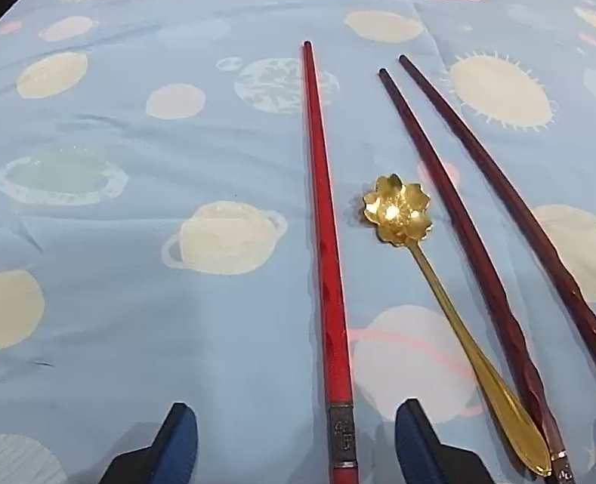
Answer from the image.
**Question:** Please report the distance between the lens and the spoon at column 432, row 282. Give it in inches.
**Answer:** Depth: 6.3 in.

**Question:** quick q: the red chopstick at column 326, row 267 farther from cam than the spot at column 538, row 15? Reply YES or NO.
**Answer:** NO

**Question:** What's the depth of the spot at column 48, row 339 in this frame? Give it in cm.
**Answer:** 14.1 cm from the camera.

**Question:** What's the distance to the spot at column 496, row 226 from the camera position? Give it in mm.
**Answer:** It's about 178 mm away.

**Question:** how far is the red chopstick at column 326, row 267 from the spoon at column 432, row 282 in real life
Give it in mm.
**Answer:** Close to 39 mm.

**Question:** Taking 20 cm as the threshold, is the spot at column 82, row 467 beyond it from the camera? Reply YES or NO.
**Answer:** NO

